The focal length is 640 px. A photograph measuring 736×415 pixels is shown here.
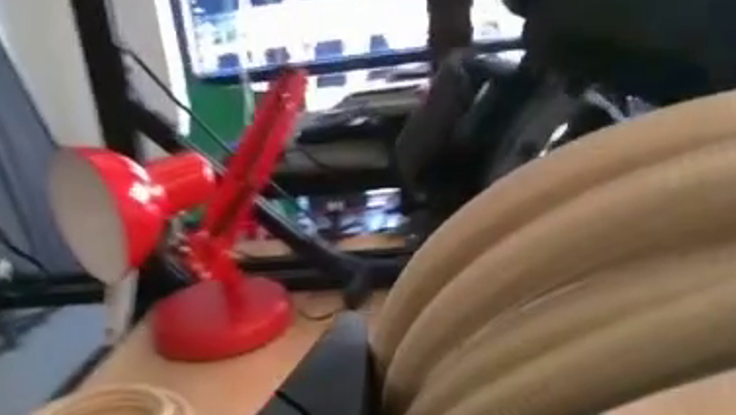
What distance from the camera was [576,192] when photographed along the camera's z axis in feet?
0.23

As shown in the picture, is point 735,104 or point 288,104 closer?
point 735,104

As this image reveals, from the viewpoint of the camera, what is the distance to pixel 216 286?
0.72m

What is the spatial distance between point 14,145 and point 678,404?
258.2 centimetres

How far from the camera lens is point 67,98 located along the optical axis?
9.627 ft

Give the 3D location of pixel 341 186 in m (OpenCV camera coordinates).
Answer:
(-0.049, -0.036, 1.151)

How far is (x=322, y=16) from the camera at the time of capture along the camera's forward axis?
11.568 feet

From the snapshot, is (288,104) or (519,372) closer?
(519,372)

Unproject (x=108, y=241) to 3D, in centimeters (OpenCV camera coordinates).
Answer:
(-21.9, 2.9, 52.4)

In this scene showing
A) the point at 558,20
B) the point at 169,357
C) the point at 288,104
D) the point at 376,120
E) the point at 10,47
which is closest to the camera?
the point at 558,20

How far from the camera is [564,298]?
6.6cm

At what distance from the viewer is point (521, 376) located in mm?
64

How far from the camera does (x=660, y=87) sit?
5.03 inches

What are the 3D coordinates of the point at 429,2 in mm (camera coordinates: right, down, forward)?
(49, -164, 516)

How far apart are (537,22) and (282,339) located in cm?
53.8

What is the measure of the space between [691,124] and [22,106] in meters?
2.94

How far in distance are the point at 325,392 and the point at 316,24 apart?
362.3 cm

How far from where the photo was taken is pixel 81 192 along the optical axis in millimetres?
534

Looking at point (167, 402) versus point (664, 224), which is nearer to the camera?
point (664, 224)

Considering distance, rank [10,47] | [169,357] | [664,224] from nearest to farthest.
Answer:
[664,224] < [169,357] < [10,47]

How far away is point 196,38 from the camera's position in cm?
351.2

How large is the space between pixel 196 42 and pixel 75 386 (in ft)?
10.52
